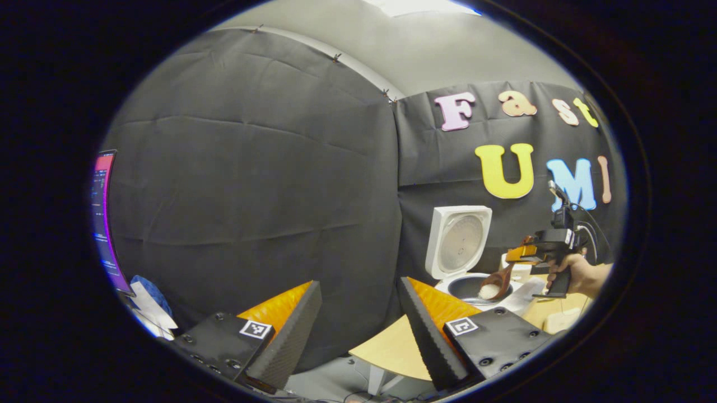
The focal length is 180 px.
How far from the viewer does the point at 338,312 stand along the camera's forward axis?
0.741m

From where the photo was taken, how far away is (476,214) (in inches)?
19.57

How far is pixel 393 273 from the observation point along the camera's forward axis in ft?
3.684

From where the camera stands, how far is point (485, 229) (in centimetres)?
52.5

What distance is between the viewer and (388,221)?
1101 millimetres

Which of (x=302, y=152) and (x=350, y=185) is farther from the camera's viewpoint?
(x=350, y=185)

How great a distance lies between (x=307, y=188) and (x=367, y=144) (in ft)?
1.698

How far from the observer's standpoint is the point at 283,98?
0.552m

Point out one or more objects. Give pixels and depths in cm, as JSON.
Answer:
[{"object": "wall", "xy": [251, 184], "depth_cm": 49.3}]

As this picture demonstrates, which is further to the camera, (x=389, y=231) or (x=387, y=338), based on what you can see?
(x=389, y=231)

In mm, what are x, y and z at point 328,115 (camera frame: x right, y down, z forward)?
(-147, -484, 752)

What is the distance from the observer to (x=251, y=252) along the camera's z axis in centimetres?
48.4

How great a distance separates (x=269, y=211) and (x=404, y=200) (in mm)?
858

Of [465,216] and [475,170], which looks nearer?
[465,216]

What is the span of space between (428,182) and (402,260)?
2.011 feet

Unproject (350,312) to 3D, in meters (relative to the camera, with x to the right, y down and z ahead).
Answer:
(-0.044, 0.663, 0.799)

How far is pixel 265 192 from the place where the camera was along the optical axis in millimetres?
531

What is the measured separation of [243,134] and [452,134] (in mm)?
1132
